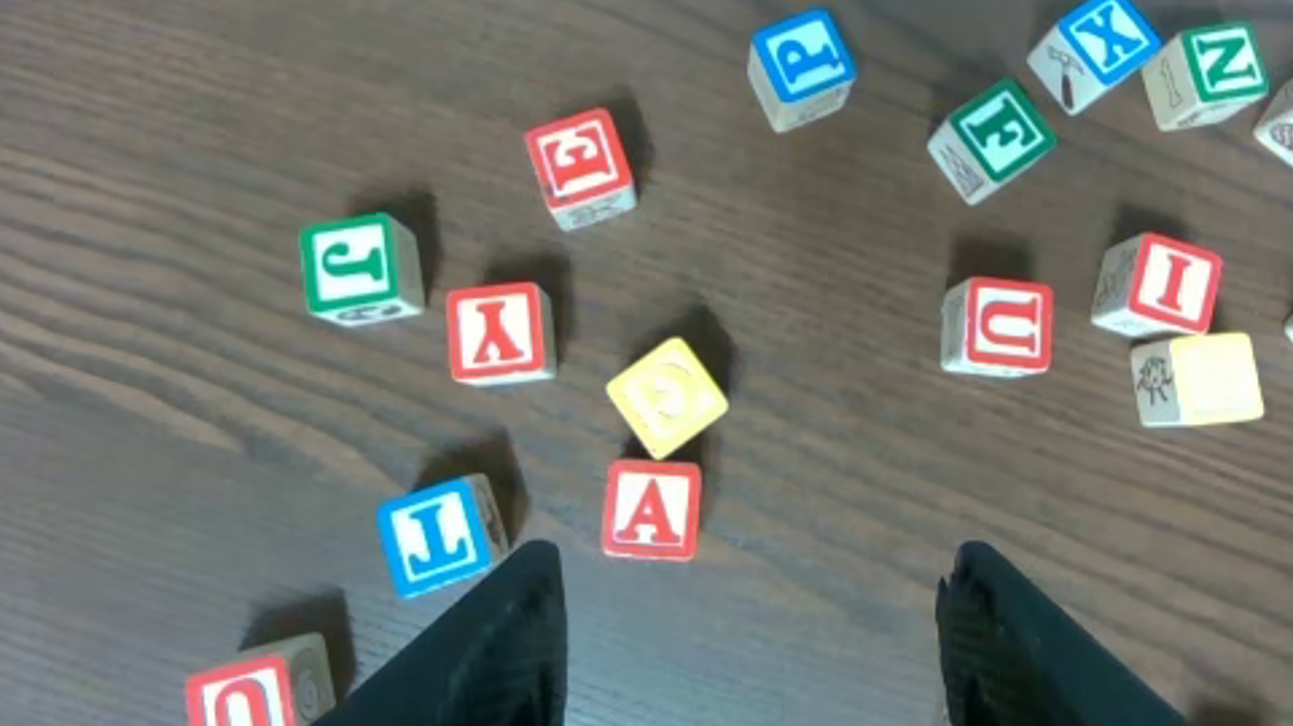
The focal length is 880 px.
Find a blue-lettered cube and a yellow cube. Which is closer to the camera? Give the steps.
Blue-lettered cube: pixel (1098, 49), depth ≈ 31.9 cm
Yellow cube: pixel (668, 399), depth ≈ 28.8 cm
Depths: 28.8 < 31.9
Answer: yellow cube
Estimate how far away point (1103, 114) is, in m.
0.35
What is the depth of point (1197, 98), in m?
0.32
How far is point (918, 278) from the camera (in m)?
0.33
